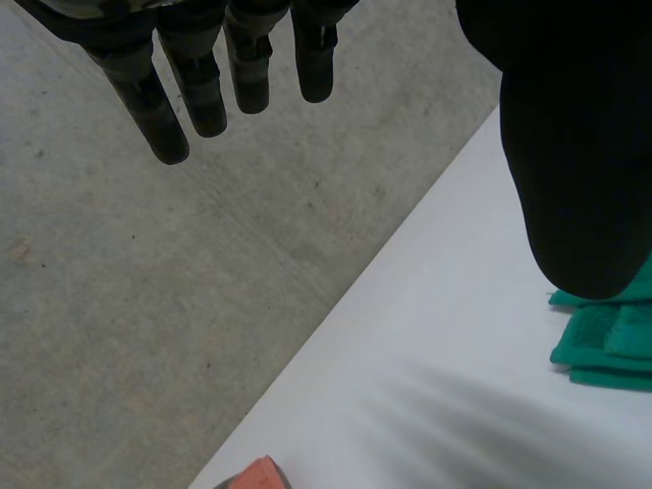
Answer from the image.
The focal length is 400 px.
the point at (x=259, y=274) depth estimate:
66.4 cm
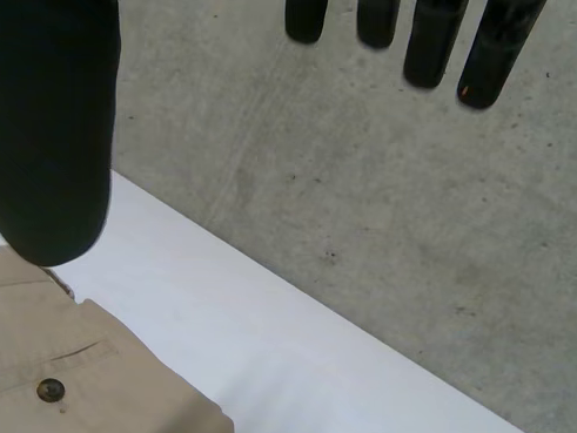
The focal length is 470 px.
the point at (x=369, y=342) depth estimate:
69.4 cm
